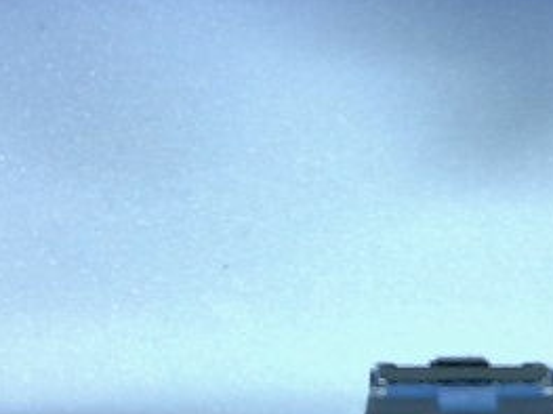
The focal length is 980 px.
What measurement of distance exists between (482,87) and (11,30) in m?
0.109

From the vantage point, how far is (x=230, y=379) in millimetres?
240

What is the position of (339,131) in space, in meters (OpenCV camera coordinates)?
(0.015, -0.018, 0.231)

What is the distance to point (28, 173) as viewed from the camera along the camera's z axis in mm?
231

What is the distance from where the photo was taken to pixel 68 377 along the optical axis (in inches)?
9.41

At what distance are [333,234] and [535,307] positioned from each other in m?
0.054

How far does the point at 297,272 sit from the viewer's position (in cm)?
23.6

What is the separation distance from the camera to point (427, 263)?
237mm

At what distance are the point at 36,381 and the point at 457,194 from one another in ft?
0.355

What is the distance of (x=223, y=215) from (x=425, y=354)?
60mm

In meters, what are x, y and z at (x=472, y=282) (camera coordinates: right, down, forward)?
(0.048, 0.019, 0.238)

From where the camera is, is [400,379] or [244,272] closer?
[400,379]

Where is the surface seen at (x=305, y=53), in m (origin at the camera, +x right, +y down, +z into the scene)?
(0.007, -0.036, 0.228)

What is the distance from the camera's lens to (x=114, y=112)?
22.9 cm

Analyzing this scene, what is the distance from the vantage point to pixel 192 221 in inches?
9.20

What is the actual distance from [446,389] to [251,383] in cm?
10.6

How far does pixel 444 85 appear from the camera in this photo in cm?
23.0

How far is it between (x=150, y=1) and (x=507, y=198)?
0.097 meters

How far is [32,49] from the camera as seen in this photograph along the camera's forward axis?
0.743 feet

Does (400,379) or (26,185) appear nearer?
(400,379)
